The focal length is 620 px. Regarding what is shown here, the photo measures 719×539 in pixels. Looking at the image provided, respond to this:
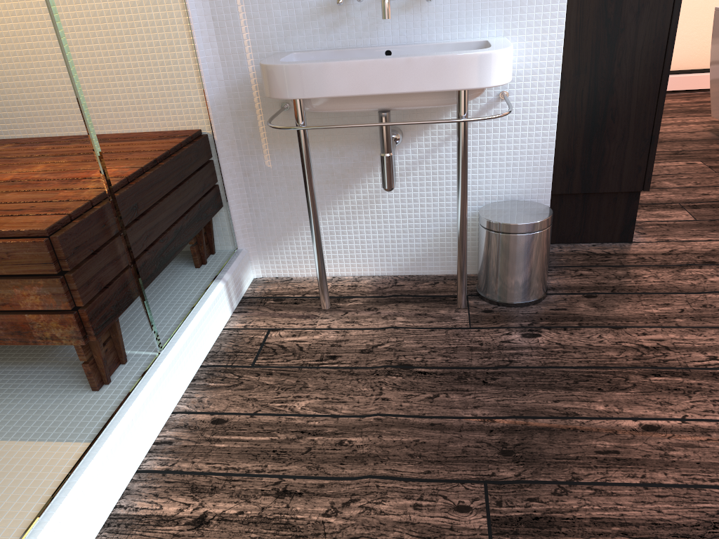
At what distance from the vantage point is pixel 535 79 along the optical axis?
1.80 m

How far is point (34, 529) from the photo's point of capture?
1.09 meters

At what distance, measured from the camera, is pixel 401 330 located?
184 centimetres

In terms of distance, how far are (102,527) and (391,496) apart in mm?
584

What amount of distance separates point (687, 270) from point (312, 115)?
132 centimetres

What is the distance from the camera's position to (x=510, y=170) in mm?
1941

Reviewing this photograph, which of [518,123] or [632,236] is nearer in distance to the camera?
[518,123]

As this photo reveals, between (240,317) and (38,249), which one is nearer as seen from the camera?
(38,249)

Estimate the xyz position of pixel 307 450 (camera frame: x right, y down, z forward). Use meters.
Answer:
(-0.12, 0.35, 1.40)

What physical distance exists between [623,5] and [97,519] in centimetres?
200

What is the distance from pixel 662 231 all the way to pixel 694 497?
4.64 ft

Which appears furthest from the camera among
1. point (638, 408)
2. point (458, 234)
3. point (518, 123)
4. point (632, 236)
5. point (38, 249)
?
point (632, 236)

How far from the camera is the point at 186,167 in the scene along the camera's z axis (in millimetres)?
1737

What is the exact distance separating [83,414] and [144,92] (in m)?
0.78

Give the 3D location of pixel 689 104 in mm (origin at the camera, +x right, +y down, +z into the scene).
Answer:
(2315, -1336, 4368)

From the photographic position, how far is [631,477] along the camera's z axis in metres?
1.26

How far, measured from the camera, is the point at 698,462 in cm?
128

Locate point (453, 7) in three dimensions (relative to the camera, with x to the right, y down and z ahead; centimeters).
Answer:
(26, -80, 174)

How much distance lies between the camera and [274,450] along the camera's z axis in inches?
55.6

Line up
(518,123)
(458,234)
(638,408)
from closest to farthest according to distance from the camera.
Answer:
(638,408)
(458,234)
(518,123)

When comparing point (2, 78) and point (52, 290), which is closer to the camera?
point (2, 78)

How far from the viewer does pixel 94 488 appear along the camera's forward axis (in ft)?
3.99

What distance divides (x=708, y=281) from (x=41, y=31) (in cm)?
193
